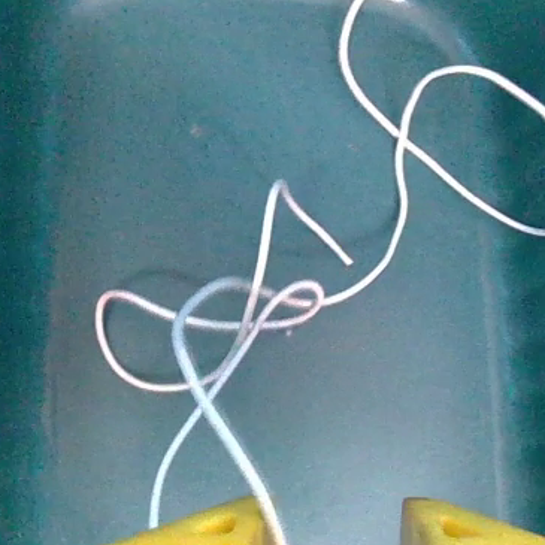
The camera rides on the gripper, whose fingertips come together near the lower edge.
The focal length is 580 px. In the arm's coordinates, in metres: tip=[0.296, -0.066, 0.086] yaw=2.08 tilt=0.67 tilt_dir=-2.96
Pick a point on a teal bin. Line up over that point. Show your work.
Teal bin: pixel (76, 126)
Going straight down, the gripper lands at: (274, 477)
Gap right in the image: about -0.058 m
Gap up in the image: about 0.097 m
Image right, in the arm's axes = (cos(yaw), sin(yaw)) = (cos(2.08), sin(2.08)) = (-0.487, 0.873)
Image up, in the arm's axes = (-sin(yaw), cos(yaw)) = (-0.873, -0.487)
Move = gap right * image right + gap up * image up = -0.058 * (-0.487, 0.873) + 0.097 * (-0.873, -0.487) = (-0.056, -0.098) m
Goal = tip + move = (0.296, -0.066) + (-0.056, -0.098) = (0.240, -0.164) m
Distance to move = sqrt((-0.056)^2 + (-0.098)^2) = 0.113 m
Lined up to begin with (within 0.02 m)? 0.113 >= 0.02, so no
